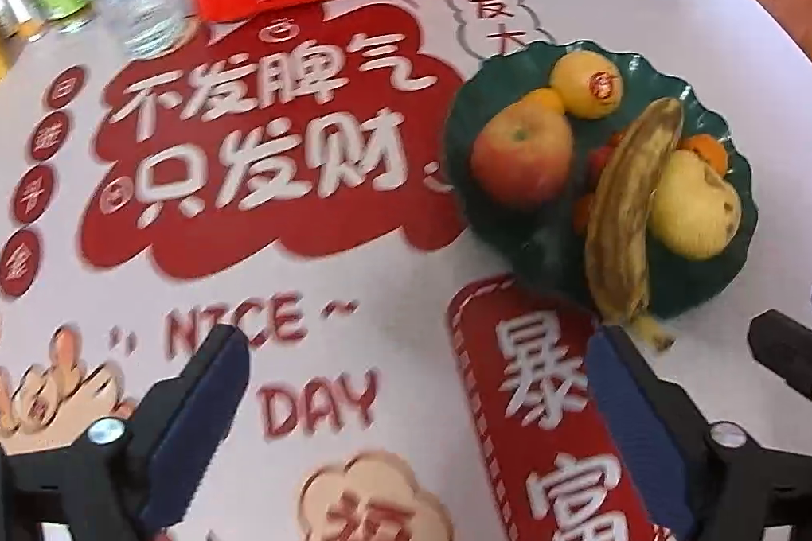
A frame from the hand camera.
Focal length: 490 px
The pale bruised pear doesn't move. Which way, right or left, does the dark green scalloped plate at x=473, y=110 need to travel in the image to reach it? right
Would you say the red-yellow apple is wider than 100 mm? No.
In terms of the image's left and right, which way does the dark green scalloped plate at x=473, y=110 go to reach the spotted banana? right
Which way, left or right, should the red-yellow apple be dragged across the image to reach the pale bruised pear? right
